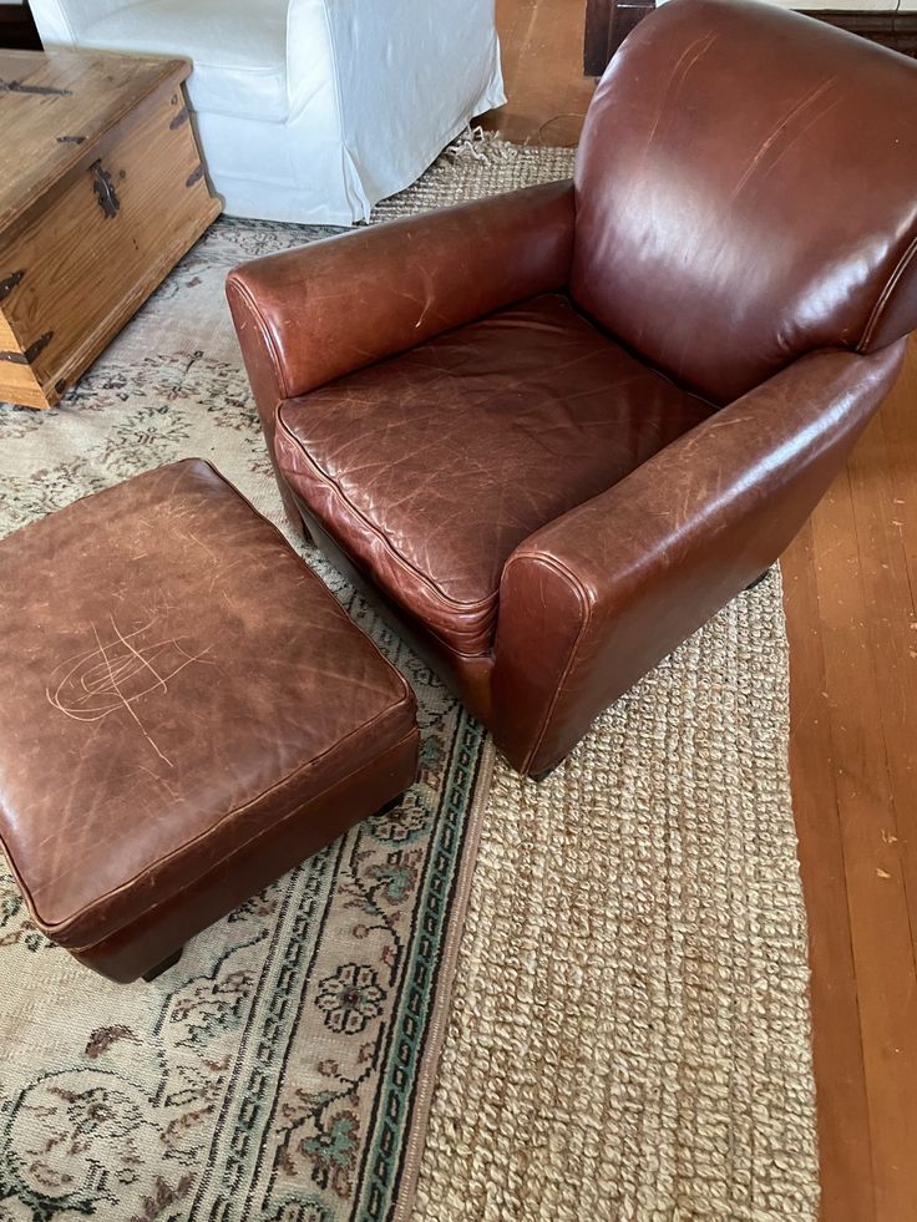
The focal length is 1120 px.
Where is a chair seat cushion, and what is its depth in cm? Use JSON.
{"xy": [475, 454], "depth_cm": 146.9}
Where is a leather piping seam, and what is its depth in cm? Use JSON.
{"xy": [206, 833], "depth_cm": 119.8}
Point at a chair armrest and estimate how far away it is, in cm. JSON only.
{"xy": [669, 546], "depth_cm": 120.4}
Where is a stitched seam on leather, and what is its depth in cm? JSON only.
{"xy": [248, 842], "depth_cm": 126.2}
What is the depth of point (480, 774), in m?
1.605
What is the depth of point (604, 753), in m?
1.624
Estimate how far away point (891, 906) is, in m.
1.486
